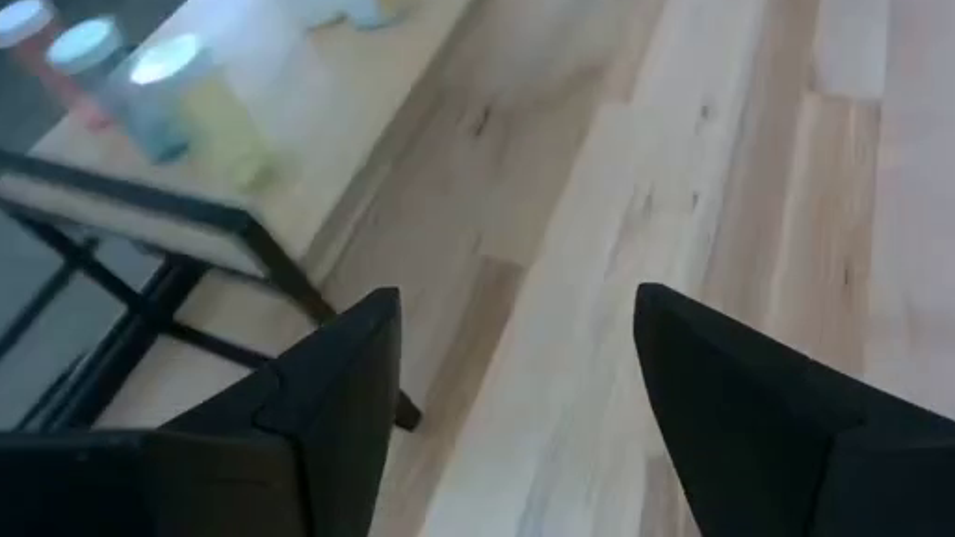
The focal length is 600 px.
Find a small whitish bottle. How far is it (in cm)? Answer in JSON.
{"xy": [177, 71], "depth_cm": 22.2}
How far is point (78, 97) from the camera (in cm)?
29.1
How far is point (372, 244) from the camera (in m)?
0.41
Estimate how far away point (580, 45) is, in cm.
48.8
